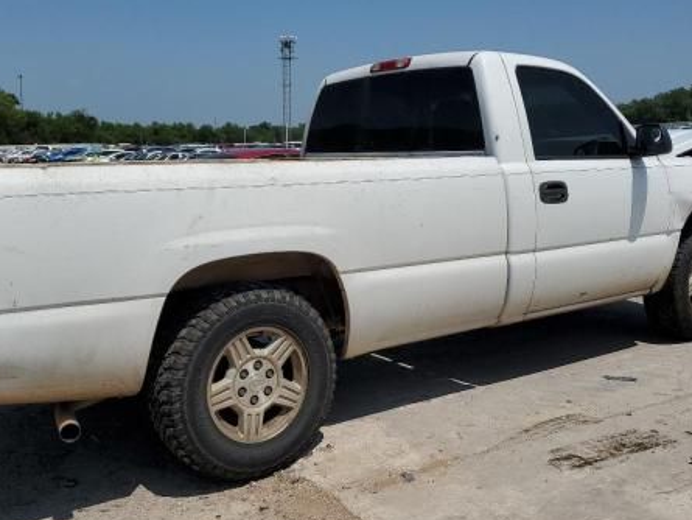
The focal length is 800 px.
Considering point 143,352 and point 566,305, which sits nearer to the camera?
point 143,352

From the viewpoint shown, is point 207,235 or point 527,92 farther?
point 527,92

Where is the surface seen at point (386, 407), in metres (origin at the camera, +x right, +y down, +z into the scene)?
(0.23, 0.84, 4.57)

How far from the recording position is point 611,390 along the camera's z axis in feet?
16.0

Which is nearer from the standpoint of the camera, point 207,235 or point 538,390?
point 207,235

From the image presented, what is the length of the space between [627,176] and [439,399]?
185cm

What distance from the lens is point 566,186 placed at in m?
4.66

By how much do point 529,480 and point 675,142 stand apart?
3.41 metres

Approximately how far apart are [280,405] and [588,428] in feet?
5.51

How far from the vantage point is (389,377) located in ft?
16.8

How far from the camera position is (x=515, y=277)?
14.5 feet

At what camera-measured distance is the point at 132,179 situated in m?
3.10

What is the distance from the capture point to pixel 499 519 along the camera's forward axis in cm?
322

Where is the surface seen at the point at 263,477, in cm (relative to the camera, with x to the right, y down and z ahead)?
(-38, 100, 364)

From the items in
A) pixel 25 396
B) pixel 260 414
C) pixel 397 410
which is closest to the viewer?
pixel 25 396

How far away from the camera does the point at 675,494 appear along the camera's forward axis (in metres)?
3.44

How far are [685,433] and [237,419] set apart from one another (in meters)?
2.31

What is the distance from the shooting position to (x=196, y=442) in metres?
3.34

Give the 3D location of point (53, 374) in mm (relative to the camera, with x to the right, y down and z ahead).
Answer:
(-1124, 439, 3030)

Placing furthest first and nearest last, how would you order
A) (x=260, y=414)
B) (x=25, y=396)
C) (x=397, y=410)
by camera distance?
1. (x=397, y=410)
2. (x=260, y=414)
3. (x=25, y=396)

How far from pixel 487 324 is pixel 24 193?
2623 millimetres

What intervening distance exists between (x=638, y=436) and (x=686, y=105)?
32.3 m

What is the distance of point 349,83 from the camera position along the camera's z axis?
17.9ft
